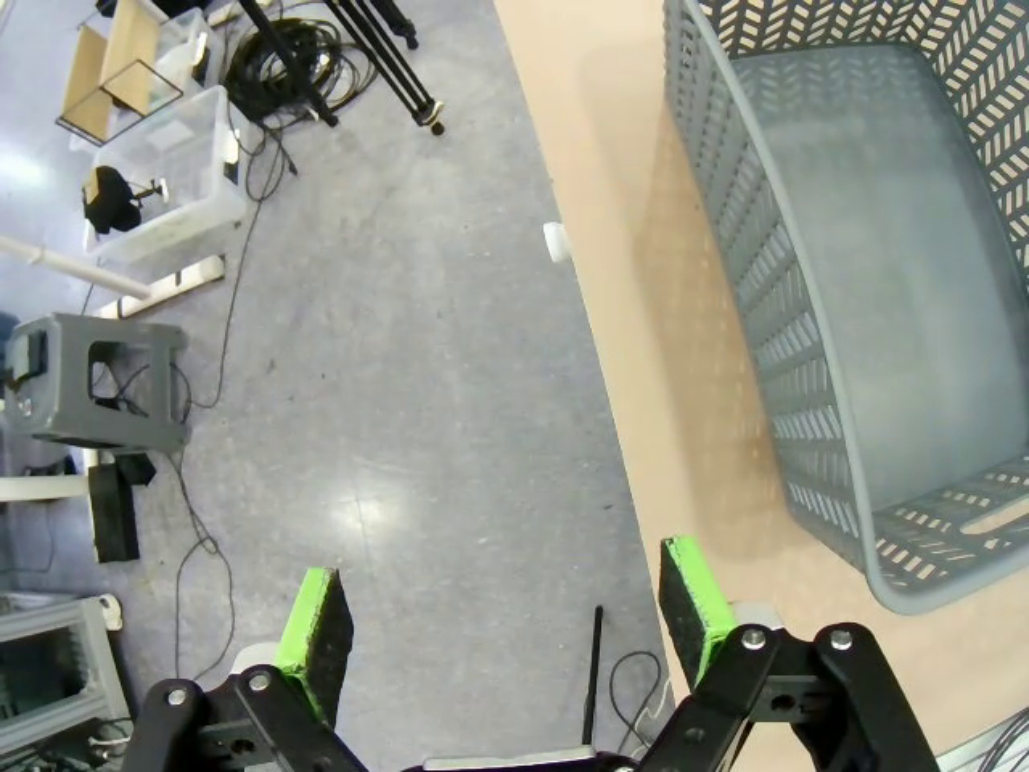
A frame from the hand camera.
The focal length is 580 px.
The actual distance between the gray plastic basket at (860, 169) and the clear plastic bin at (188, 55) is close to 72 inches.
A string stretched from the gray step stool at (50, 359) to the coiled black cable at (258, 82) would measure 38 inches.
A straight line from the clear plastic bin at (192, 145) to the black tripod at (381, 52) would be 32 inches long.
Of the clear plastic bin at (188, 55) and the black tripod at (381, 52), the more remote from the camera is the clear plastic bin.
